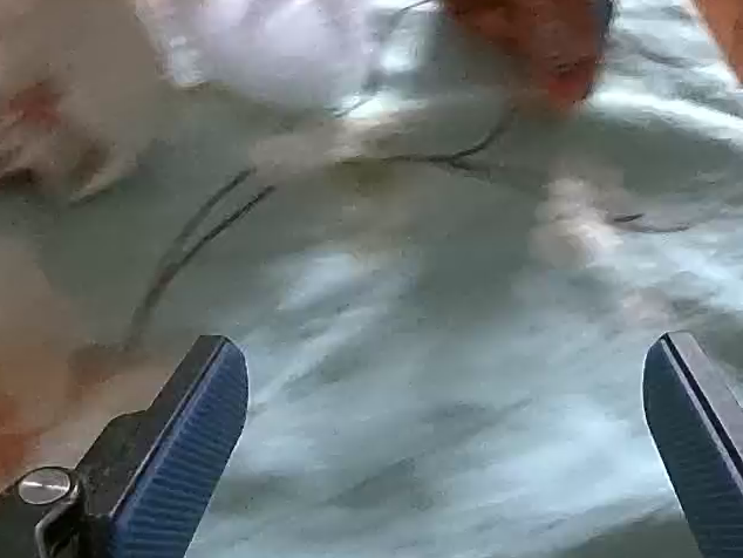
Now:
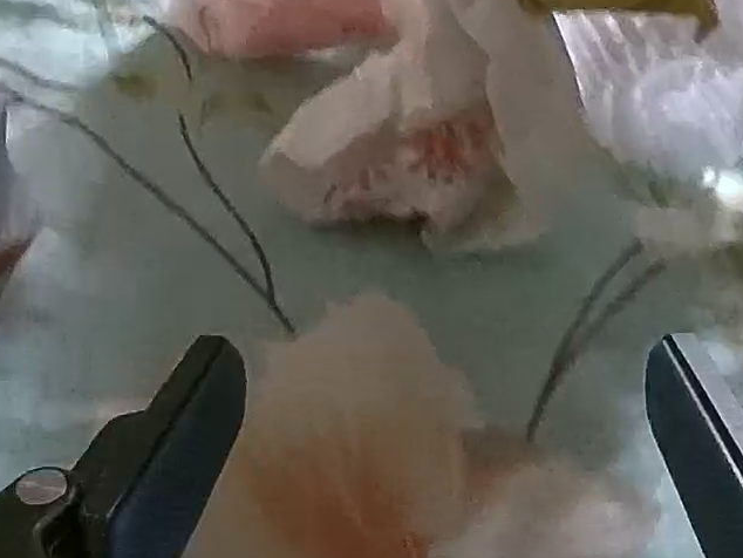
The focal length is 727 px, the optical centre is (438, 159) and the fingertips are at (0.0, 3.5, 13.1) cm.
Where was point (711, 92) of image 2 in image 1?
[296, 19]
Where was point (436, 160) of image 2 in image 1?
[33, 119]
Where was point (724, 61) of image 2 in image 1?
out of view
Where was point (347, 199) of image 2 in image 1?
out of view
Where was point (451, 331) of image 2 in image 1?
[65, 264]
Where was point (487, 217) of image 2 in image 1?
[99, 162]
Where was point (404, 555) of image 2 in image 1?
[10, 448]
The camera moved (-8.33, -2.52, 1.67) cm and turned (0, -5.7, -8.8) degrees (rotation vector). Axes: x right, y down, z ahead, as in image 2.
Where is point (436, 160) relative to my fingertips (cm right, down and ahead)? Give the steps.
Same point in image 1: (33, 119)
Lens distortion: too large to triangulate
Estimated depth ≈ 15.2 cm
Right of the camera = (x - centre x) * depth / focal length = (436 - 438) * 15.2 / 727 = 0.0 cm
Down from the camera = (y - centre y) * depth / focal length = (160 - 159) * 15.2 / 727 = 0.0 cm
Offset = (right, down, depth) - fingertips = (0.0, 0.0, 15.2) - (0.0, 3.5, 13.1) = (0.0, -3.5, 2.1) cm
Between the fingers? no
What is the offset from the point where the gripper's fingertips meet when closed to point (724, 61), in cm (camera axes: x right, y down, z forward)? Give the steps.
Same point in image 1: out of view, so can't triangulate
Estimated depth ≈ 16.0 cm
Right of the camera ≈ 6.7 cm
Down from the camera ≈ -2.3 cm
Offset = (right, down, depth) - fingertips = (6.7, -2.3, 16.0) - (0.0, 3.5, 13.1) = (6.7, -5.8, 2.9) cm
Between the fingers? no
